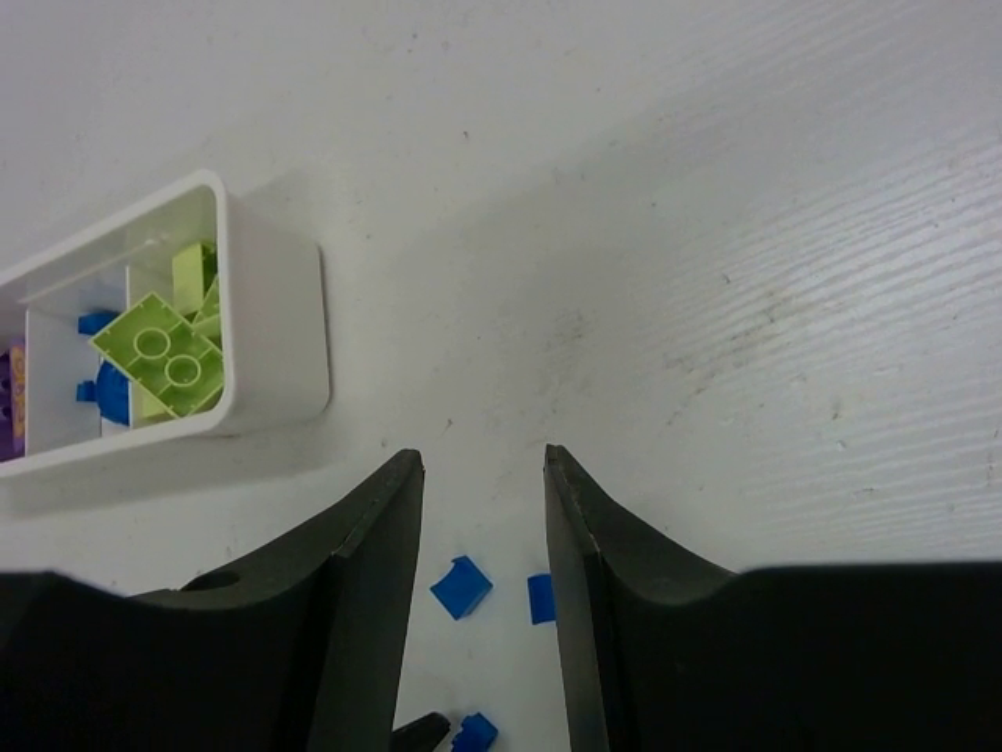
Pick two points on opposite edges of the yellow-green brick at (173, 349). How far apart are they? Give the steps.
Physical size ~ 3.1 cm
Edges: (140, 386), (192, 328)
Size in pixels = sqrt((192 - 140)**2 + (386 - 328)**2) = 78 px
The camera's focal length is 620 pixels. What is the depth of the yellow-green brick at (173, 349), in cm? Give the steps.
Distance = focal length * physical size / size in pixels = 620 * 3.1 / 78 = 24.6 cm
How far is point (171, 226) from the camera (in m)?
0.255
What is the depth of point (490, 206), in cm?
24.2
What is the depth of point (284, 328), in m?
0.242
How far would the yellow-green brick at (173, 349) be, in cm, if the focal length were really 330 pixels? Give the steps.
Distance = focal length * physical size / size in pixels = 330 * 3.1 / 78 = 13.1 cm
